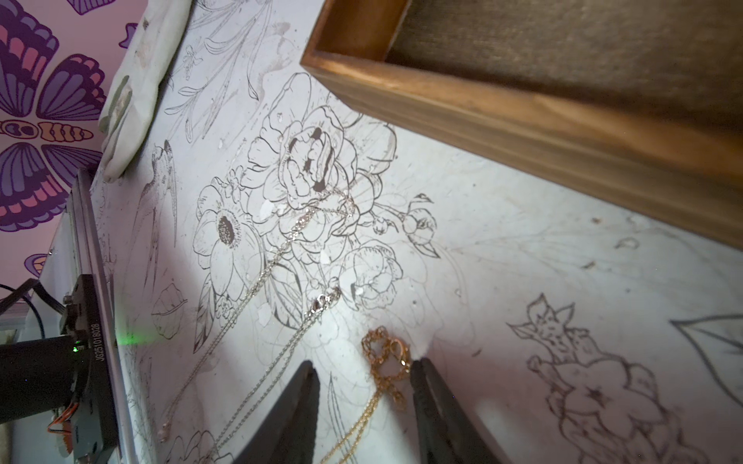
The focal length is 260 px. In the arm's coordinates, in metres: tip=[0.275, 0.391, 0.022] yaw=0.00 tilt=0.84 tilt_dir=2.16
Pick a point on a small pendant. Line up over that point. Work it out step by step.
Small pendant: at (163, 434)
Going straight down, the gripper lands at: (384, 366)
Offset right in the picture ≈ -0.181 m
Offset up in the picture ≈ -0.069 m
Picture right, in the arm's axes = (cos(yaw), sin(yaw)) = (cos(0.00), sin(0.00)) = (1.000, 0.000)
Picture up, in the arm's axes = (-sin(yaw), cos(yaw)) = (0.000, 1.000)
Move = offset right · picture right + offset up · picture up = -0.181 · (1.000, 0.000) + (-0.069) · (0.000, 1.000) = (-0.181, -0.069) m
Goal = tip + move = (0.275, 0.391) + (-0.181, -0.069) = (0.094, 0.322) m
Length of the move = √((-0.181)² + (-0.069)²) = 0.194 m
Lined up before the move (within 0.02 m)? 0.194 ≥ 0.02, so no
